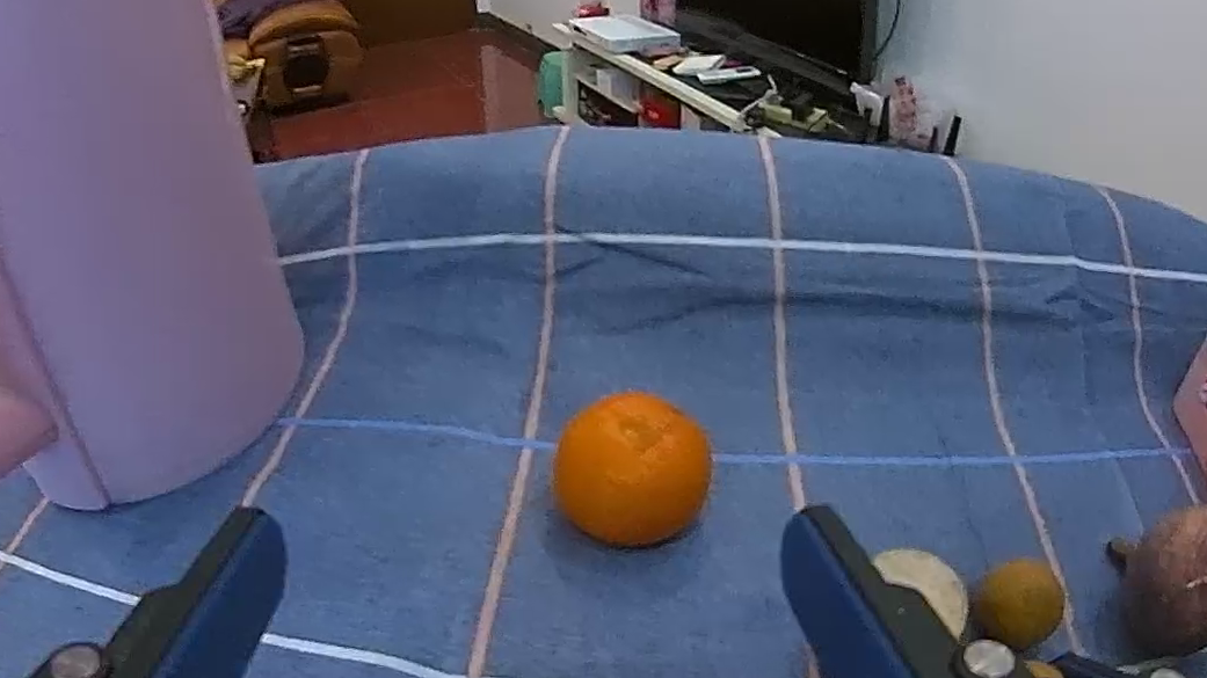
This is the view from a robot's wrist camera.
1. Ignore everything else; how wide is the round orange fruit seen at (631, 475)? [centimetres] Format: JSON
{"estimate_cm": 5}
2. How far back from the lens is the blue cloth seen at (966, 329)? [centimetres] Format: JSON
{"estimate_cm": 24}
